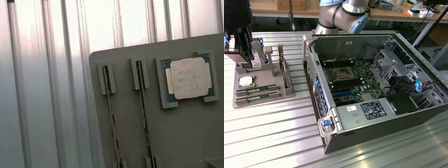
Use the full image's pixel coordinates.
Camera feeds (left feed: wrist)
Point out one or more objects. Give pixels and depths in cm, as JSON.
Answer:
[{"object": "holder", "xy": [187, 145], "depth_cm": 33.8}]

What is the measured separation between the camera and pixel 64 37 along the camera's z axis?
0.346 meters

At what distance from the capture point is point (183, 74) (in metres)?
0.326

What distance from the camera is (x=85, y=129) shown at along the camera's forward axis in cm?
34.3

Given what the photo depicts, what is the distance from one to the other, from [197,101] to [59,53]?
0.551ft

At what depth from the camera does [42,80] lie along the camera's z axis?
1.126 feet

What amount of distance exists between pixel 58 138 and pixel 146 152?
103 mm

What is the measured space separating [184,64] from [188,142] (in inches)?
3.51

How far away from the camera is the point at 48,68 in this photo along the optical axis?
344 mm

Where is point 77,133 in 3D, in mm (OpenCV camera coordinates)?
(-40, 57, 343)

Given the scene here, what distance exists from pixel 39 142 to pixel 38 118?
28 millimetres

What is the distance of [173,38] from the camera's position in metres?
0.347

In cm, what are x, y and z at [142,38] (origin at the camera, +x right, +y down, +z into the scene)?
(3.5, -5.2, 34.8)

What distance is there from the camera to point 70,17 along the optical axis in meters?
0.346

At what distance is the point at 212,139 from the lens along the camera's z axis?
0.339m
